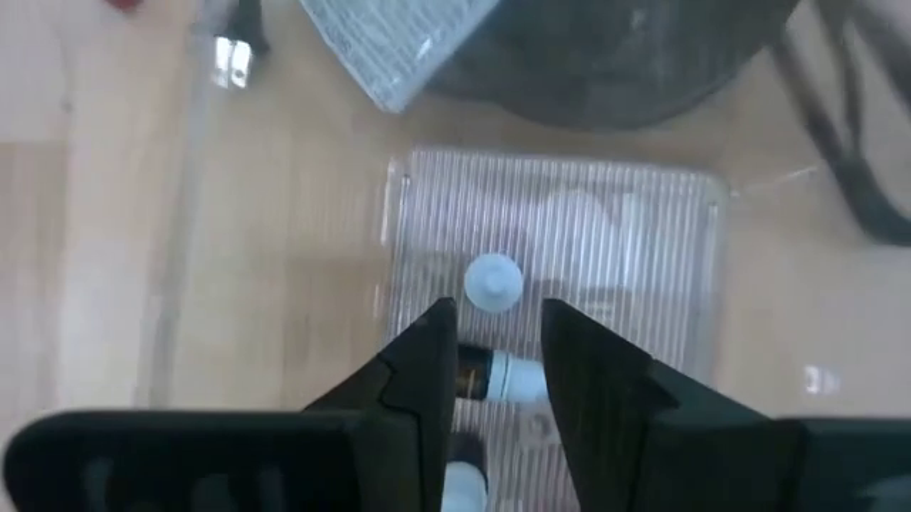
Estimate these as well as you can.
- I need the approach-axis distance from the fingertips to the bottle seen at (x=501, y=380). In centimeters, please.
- About 3.3 cm.
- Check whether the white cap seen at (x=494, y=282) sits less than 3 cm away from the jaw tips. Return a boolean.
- false
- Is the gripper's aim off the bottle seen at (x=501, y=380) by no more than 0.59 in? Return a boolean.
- false
